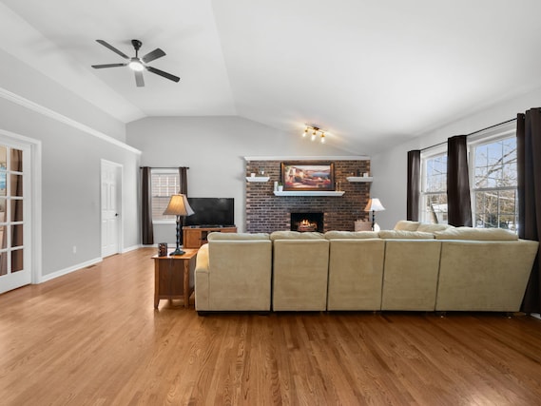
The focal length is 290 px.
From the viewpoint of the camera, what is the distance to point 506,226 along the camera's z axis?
3515 mm

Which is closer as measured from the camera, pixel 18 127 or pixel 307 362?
pixel 307 362

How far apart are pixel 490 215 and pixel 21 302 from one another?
228 inches

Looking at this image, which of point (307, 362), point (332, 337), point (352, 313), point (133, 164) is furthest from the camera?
point (133, 164)

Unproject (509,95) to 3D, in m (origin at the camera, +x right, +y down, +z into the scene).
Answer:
(2.59, -1.17, 3.16)

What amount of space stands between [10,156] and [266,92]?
12.9 feet

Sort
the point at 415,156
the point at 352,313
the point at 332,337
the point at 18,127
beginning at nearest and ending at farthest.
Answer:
1. the point at 332,337
2. the point at 352,313
3. the point at 18,127
4. the point at 415,156

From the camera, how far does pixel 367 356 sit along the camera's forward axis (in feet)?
7.14

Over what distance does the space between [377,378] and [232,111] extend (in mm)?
6431

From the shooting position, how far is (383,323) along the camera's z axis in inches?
110

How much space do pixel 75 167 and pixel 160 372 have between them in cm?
428

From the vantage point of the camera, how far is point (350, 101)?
460 centimetres

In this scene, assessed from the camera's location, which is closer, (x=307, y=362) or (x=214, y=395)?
(x=214, y=395)

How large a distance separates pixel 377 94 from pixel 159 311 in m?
3.96

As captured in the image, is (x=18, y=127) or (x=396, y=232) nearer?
(x=396, y=232)

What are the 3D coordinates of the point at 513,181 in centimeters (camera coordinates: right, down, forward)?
(286, -26, 342)

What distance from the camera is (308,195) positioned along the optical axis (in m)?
7.23

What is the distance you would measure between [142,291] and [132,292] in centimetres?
11

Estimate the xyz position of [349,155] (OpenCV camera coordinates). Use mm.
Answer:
(2008, -1215, 7354)

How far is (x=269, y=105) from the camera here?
585cm

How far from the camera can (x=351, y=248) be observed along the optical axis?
2.91m

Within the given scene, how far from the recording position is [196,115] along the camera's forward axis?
7333mm

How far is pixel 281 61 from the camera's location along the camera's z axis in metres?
3.92
